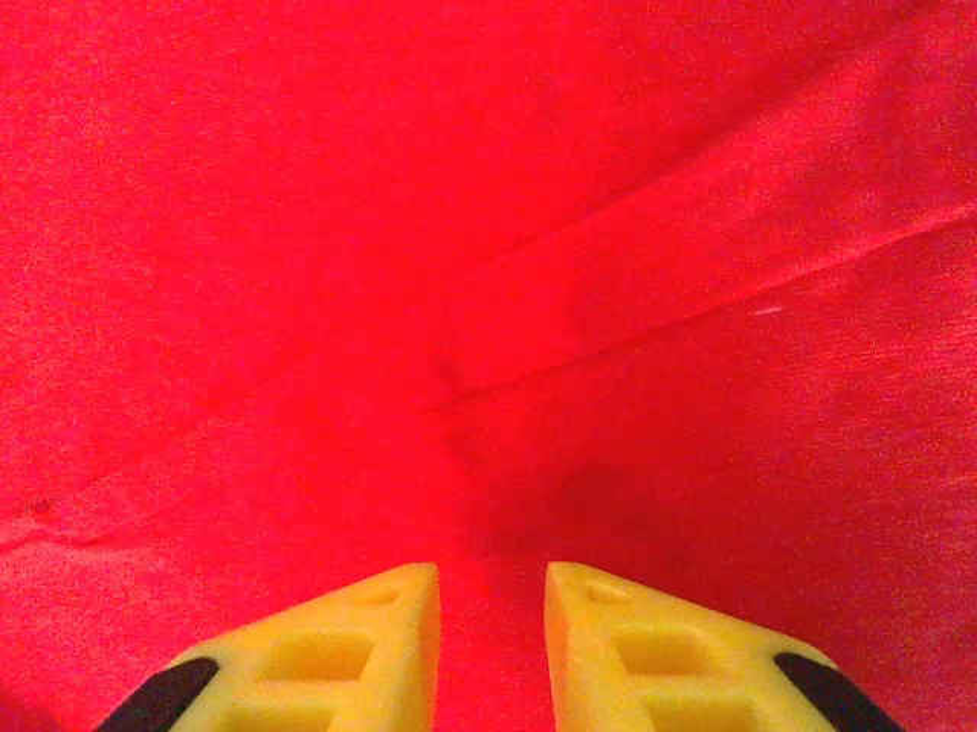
the red cloth @ column 493, row 290 camera depth - 8.9 centimeters
horizontal and vertical TCP correction for the red cloth @ column 493, row 290 - right 0.0 centimeters, then up 4.3 centimeters
